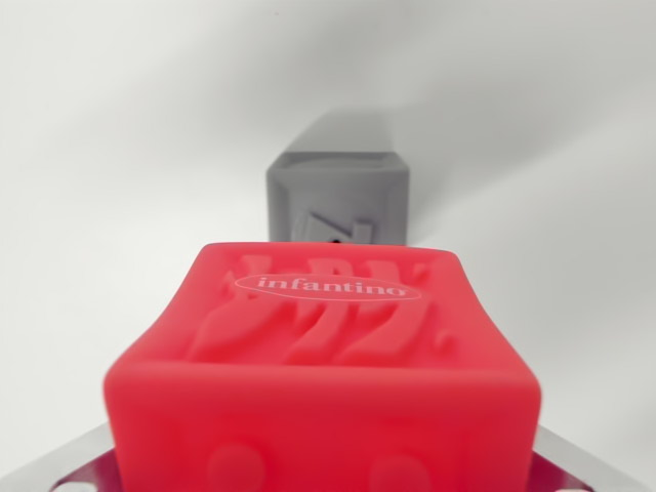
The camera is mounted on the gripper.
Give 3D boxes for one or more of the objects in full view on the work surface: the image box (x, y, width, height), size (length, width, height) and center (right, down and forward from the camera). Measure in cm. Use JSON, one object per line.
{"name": "gray rubber block", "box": [266, 152, 143, 92], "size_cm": [5.3, 3.0, 5.2], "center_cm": [0.5, -2.3, 22.4]}

